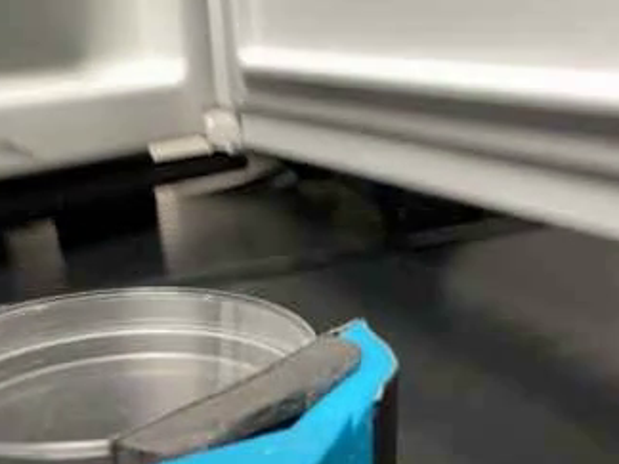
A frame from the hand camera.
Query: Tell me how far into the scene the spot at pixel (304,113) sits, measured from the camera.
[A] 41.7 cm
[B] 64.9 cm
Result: A
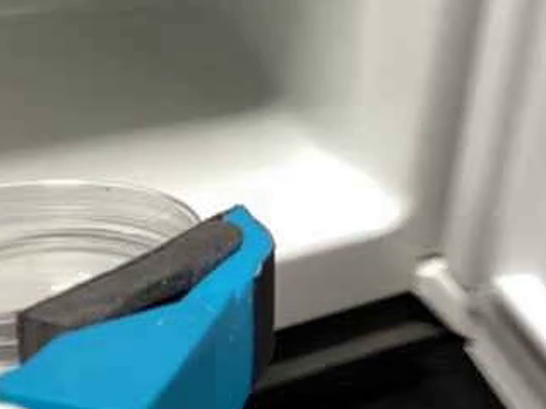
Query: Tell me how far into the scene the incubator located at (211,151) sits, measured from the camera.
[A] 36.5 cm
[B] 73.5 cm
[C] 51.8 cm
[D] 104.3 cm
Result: A
